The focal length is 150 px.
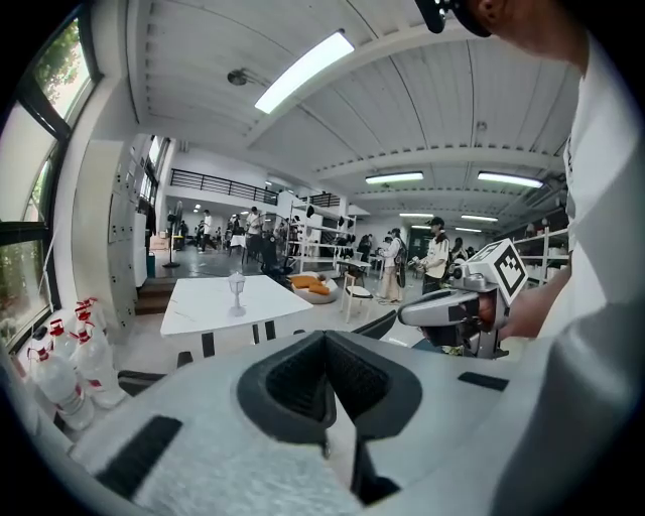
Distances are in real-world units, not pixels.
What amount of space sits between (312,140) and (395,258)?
9.143 ft

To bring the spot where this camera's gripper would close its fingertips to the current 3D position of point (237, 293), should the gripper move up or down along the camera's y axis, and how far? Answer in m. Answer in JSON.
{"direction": "down", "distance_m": 0.108}

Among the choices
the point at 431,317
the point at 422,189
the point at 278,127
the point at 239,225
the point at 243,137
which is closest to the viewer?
the point at 431,317

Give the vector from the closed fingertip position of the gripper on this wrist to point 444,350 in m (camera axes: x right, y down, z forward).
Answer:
(0.901, 0.637, 0.718)

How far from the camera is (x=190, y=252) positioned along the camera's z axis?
378.4 centimetres

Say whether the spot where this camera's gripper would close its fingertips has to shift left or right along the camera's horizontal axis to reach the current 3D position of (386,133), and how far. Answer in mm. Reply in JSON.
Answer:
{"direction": "right", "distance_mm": 1012}

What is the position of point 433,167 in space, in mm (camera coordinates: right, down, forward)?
(2293, -1807, 2418)

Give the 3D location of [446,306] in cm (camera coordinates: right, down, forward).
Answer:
(15.3, 6.2, 15.0)

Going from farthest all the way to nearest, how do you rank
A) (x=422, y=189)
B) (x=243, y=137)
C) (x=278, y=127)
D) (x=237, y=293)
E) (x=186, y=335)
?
(x=422, y=189) > (x=243, y=137) > (x=278, y=127) > (x=237, y=293) > (x=186, y=335)

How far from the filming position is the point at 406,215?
4.28 meters

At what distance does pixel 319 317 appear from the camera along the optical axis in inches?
83.70

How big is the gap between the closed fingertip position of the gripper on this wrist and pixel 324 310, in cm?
239.4

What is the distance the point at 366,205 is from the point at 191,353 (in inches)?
211.36

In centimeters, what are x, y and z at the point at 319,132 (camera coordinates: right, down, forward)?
(-1.7, -204.5, 210.2)

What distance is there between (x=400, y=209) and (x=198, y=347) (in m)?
5.51

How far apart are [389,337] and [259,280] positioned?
1.72 metres

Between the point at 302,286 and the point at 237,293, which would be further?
the point at 302,286

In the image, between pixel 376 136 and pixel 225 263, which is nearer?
pixel 376 136

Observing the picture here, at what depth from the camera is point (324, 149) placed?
262.6 centimetres

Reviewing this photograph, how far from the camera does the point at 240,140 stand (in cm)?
221.8

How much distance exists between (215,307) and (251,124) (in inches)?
109.15

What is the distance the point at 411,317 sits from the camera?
16.6cm

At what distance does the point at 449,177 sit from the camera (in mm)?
2577

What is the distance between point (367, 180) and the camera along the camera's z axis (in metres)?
2.97

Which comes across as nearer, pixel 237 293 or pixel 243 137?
pixel 237 293

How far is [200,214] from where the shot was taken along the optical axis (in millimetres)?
3651

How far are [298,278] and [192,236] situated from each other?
3641 millimetres
